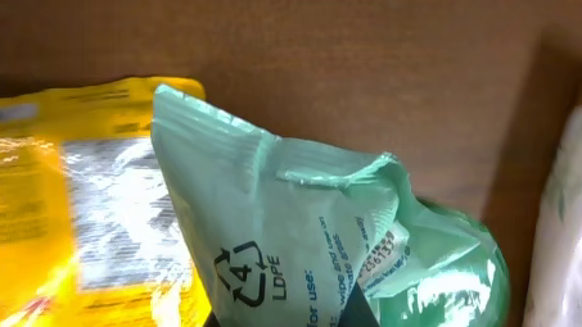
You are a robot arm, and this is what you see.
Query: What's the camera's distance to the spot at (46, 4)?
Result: 7.2 in.
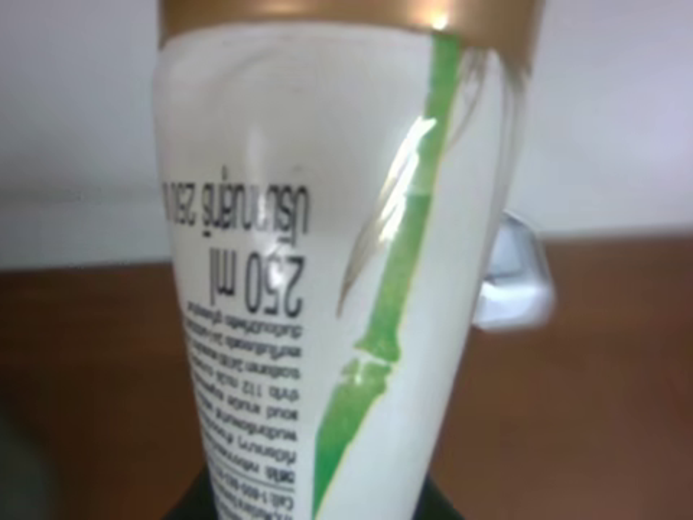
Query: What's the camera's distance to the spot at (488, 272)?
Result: 22.7 in.
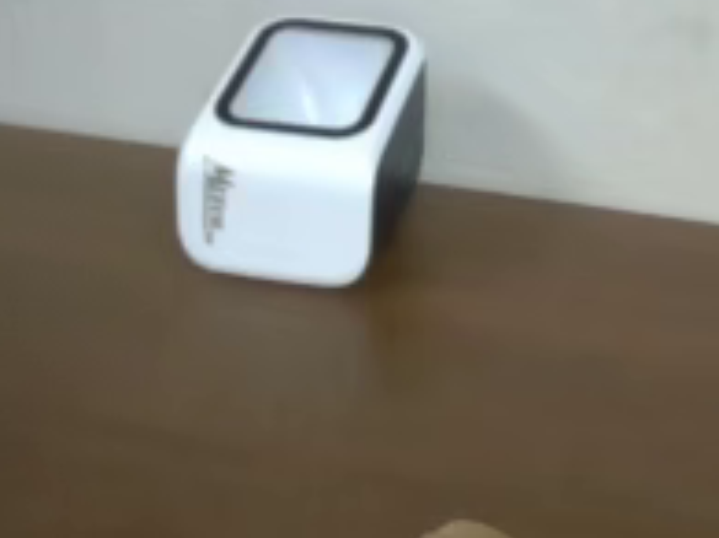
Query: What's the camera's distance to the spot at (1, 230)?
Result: 24.3 in.
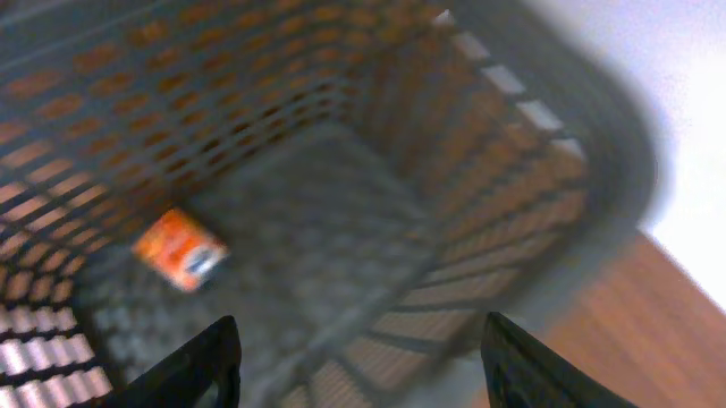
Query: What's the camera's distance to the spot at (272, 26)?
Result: 12.4 in.
